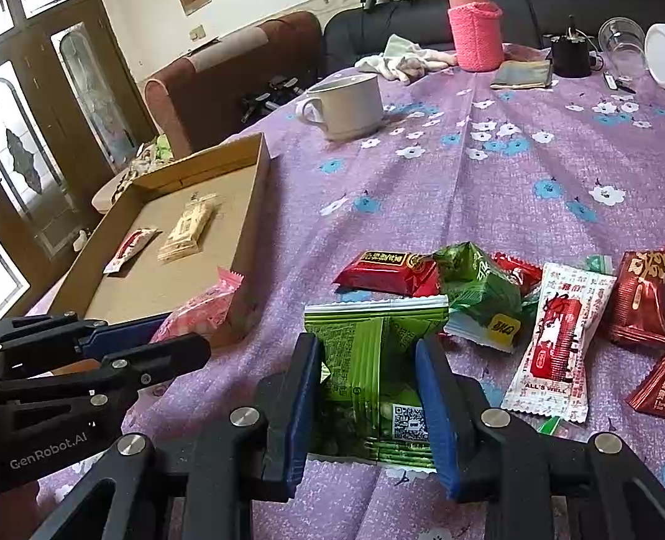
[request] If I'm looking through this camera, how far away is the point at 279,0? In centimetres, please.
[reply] 177.6
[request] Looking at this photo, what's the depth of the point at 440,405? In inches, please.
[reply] 3.4
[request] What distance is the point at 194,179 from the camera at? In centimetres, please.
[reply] 47.7
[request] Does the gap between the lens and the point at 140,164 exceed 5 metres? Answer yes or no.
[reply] no
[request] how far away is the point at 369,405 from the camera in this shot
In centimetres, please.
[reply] 10.5
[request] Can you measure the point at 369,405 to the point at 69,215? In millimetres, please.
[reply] 3379
